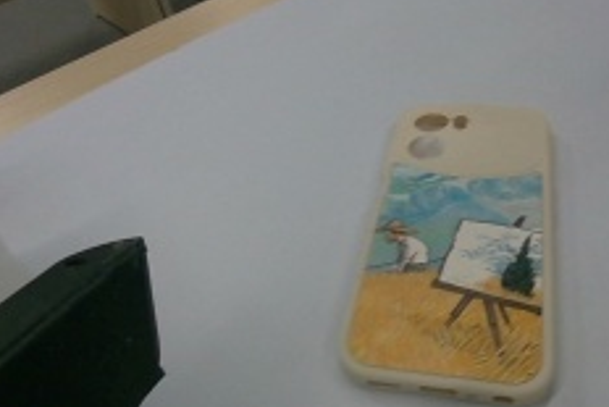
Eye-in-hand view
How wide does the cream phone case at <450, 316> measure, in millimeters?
75
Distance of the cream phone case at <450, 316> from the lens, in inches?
8.2
